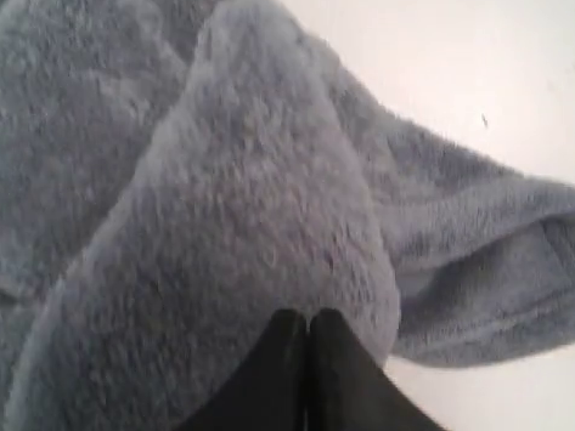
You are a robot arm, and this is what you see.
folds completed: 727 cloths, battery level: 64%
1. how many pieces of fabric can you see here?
there's just one piece of fabric.
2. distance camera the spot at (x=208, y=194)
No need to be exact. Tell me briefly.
The camera is 13 centimeters from the spot at (x=208, y=194).
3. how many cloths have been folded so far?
727 cloths have been folded so far.
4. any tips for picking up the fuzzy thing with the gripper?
pinch a raised fold and lift slowly
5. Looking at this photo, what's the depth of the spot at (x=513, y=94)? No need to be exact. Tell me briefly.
It's roughly 24 centimeters from the lens.
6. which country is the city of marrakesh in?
marrakesh is in morocco.
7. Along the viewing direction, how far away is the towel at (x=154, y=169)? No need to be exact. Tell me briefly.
Its depth is about 14 centimeters.
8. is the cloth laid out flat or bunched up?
bunched up and rumpled
